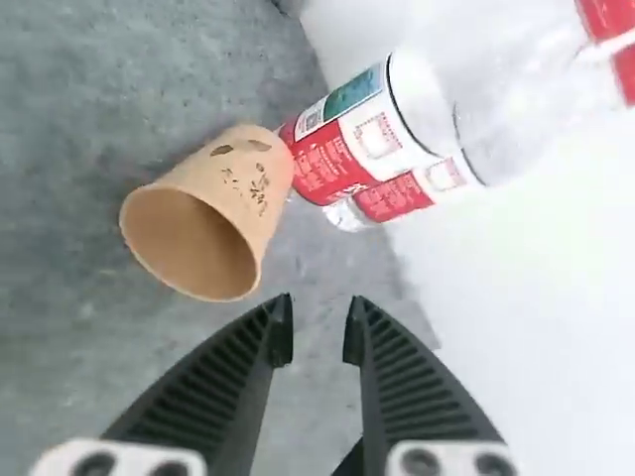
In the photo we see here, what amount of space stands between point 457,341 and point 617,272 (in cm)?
14.2

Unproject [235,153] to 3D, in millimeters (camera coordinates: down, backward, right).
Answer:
(-45, -238, -49)

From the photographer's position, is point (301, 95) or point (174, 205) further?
point (301, 95)

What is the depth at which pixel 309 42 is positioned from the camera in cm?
40.5

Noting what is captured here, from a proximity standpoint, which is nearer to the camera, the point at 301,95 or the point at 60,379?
the point at 60,379

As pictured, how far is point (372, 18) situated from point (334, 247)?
0.191 metres

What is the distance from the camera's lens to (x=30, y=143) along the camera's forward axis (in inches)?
8.47

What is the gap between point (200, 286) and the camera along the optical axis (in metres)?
0.247

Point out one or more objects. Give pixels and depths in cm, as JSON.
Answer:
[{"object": "tipped cup", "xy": [203, 233], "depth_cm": 26.3}]

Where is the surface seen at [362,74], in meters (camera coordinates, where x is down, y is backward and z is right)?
(-0.094, -0.256, 0.020)

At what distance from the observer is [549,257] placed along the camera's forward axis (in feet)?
1.108

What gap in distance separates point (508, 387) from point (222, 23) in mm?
378

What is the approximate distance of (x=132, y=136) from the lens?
25.5 cm

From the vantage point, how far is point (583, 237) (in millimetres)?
321

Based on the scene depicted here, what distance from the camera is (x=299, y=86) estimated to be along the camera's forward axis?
379 mm

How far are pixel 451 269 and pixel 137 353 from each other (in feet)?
0.850

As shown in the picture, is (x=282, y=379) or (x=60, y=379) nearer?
(x=60, y=379)

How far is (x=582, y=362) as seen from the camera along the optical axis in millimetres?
350
